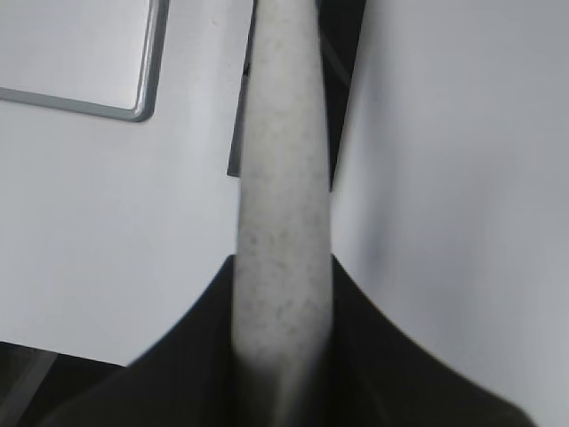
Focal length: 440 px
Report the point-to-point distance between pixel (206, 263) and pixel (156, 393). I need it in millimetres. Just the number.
276
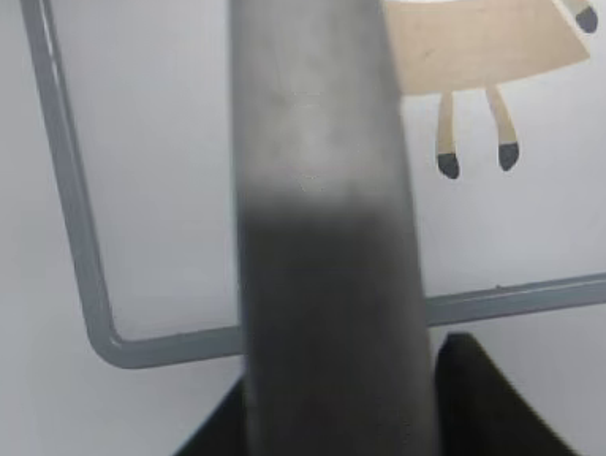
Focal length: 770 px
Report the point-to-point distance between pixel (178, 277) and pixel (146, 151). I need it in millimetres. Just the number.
36
